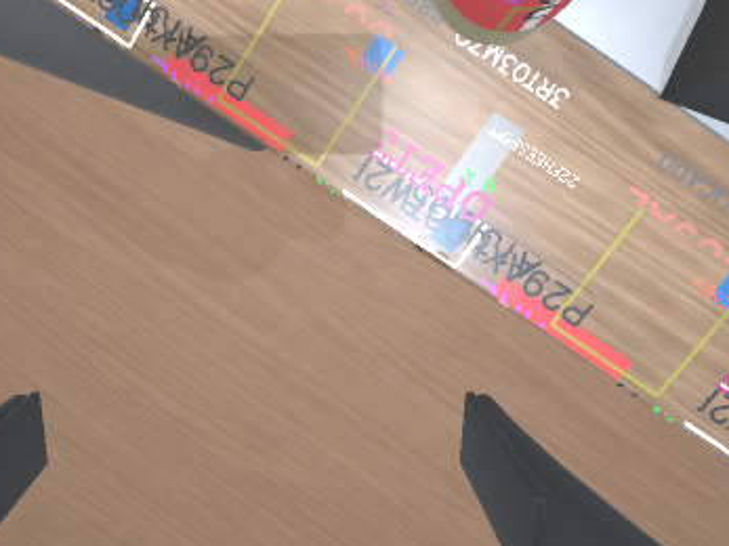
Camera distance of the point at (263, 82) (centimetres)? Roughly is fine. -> 18 centimetres
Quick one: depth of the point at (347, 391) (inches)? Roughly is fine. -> 47 inches
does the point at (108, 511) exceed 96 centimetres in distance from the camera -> Yes
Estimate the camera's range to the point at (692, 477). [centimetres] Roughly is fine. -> 122 centimetres
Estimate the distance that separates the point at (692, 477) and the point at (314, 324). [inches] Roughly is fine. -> 37 inches
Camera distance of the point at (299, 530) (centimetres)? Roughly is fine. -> 125 centimetres
